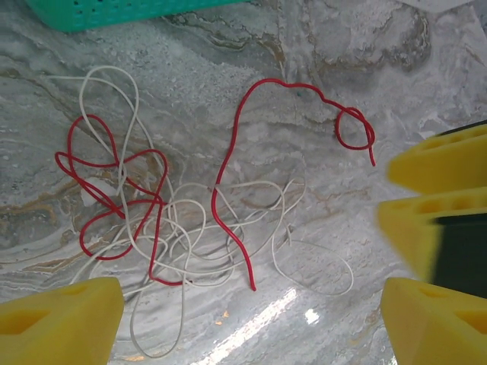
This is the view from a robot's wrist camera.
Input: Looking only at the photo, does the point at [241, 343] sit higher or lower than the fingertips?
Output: Lower
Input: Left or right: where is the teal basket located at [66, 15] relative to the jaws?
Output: Left
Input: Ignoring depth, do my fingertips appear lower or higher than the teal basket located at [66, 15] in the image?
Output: Lower
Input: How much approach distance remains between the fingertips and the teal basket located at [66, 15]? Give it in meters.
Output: 0.135 m
